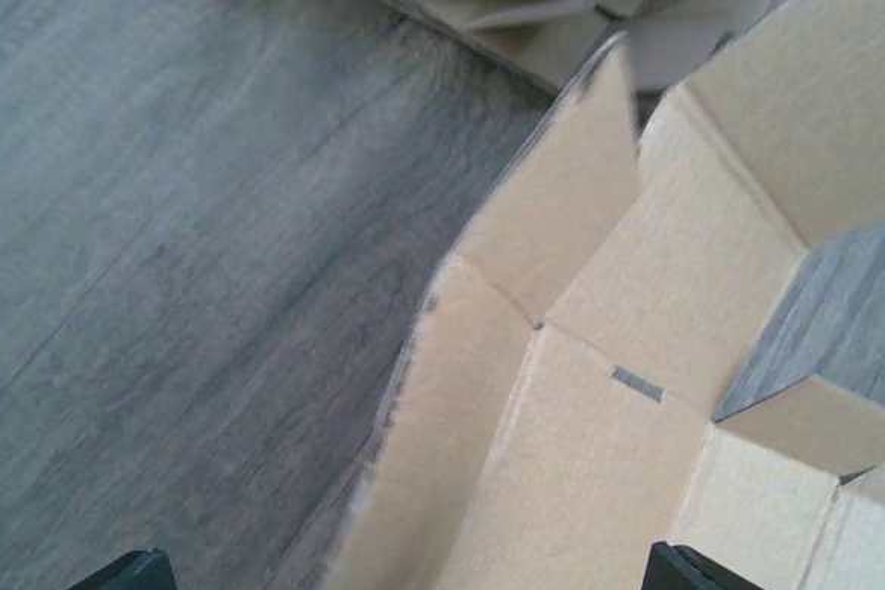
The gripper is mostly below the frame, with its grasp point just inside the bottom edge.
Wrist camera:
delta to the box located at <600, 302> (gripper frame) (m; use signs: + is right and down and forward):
0.046, -0.026, 0.065
